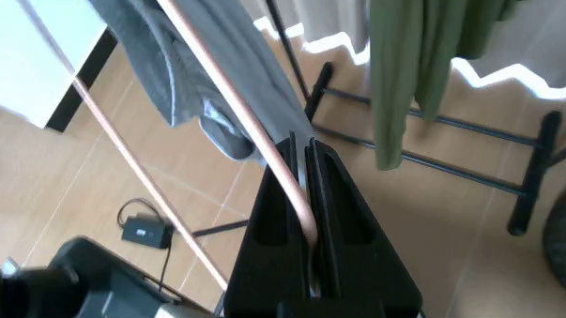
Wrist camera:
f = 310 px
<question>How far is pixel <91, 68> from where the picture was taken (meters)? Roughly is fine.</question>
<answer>1.6 metres</answer>
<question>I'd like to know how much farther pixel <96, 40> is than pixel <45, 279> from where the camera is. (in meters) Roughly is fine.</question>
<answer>1.3 metres</answer>
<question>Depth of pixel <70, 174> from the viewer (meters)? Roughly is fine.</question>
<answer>1.5 metres</answer>
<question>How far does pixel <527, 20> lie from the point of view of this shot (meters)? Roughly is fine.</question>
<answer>0.8 metres</answer>
